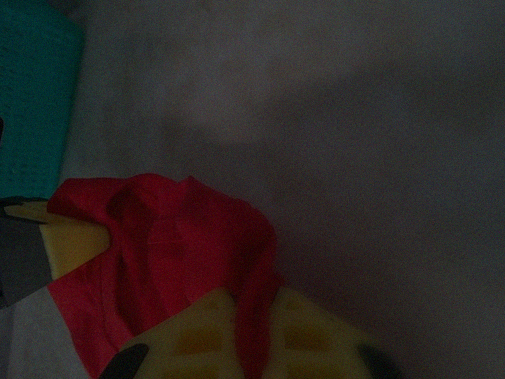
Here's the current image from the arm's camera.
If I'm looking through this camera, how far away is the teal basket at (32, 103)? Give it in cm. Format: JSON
{"answer_cm": 39.6}

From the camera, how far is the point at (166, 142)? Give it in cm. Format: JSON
{"answer_cm": 26.4}

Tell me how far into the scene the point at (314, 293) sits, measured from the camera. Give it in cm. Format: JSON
{"answer_cm": 15.7}

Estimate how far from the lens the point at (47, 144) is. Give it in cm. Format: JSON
{"answer_cm": 42.8}

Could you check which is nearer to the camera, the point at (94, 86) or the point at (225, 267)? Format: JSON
{"answer": "point at (225, 267)"}

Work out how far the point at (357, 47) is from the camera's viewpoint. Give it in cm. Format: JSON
{"answer_cm": 15.2}

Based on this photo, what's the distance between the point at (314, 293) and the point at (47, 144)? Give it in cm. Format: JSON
{"answer_cm": 43.2}

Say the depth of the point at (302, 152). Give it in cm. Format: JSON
{"answer_cm": 16.9}

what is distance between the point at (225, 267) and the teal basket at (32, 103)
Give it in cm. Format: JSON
{"answer_cm": 43.4}

